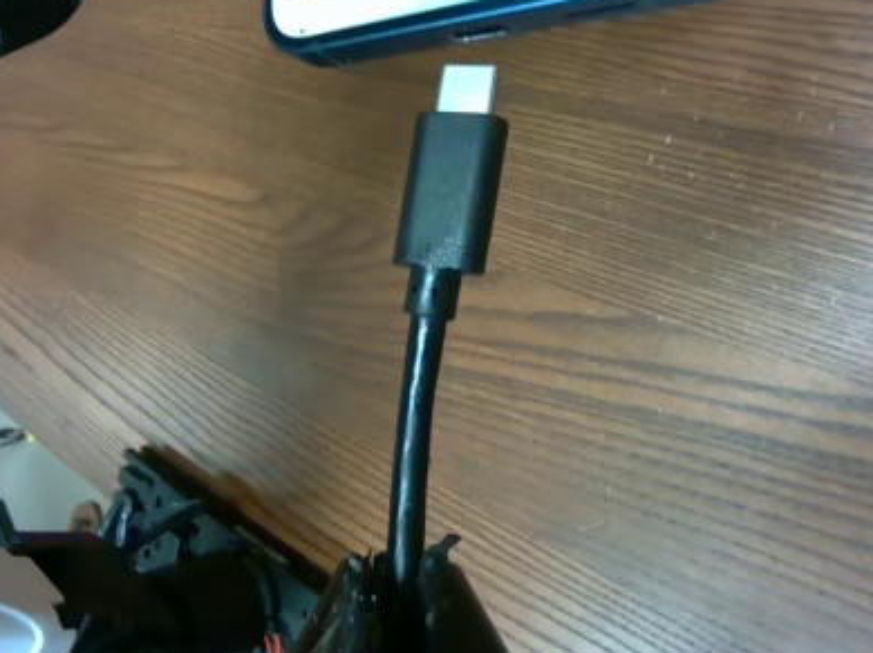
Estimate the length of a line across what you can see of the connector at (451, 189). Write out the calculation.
True span ≈ 3.3 cm
Opposite edges: (430, 314), (473, 66)
Apparent span = √((473 − 430)² + (314 − 66)²) = 252 px
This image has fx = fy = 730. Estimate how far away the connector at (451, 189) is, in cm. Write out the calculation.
Distance from the camera = focal length × true span / apparent span = 730 × 3.3 / 252 = 9.6 cm
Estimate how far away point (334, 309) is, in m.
0.44
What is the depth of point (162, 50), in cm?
53.6
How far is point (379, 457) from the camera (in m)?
0.42
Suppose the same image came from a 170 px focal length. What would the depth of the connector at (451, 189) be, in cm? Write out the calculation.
Distance from the camera = focal length × true span / apparent span = 170 × 3.3 / 252 = 2.2 cm
